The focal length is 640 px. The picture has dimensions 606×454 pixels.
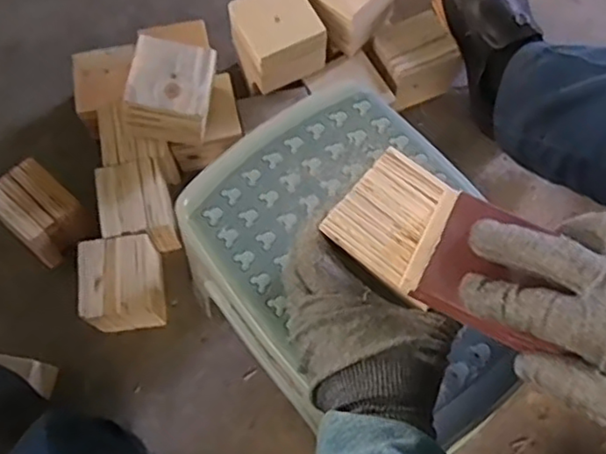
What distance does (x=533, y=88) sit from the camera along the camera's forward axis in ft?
2.465

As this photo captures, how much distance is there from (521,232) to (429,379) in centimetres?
10.9

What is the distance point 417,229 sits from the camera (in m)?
0.437

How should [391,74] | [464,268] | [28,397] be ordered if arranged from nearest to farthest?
1. [464,268]
2. [28,397]
3. [391,74]

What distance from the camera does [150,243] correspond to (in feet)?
2.559

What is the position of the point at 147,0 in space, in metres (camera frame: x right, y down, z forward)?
(-0.247, -0.361, 1.017)

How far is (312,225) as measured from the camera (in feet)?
1.488

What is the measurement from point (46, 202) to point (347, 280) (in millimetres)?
511

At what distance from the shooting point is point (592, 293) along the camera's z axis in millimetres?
340

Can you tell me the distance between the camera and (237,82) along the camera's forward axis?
35.38 inches

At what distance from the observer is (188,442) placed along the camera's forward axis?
2.564 feet

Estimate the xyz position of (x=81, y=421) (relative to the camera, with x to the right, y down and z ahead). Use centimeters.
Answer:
(-22.6, 19.8, 65.3)

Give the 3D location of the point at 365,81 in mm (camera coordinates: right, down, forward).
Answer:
(83, -195, 849)

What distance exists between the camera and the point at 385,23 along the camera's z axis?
87.9 cm

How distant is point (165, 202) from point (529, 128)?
1.479 ft

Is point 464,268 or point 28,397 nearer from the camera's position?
point 464,268

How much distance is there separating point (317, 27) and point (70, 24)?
0.448 m

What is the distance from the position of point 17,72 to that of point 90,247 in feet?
1.258

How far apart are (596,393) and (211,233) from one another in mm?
320

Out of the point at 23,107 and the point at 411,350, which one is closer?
the point at 411,350

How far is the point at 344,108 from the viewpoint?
0.578 m

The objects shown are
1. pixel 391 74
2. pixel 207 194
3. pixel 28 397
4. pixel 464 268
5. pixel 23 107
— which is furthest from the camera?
pixel 23 107

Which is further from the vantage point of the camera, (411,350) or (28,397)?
(28,397)
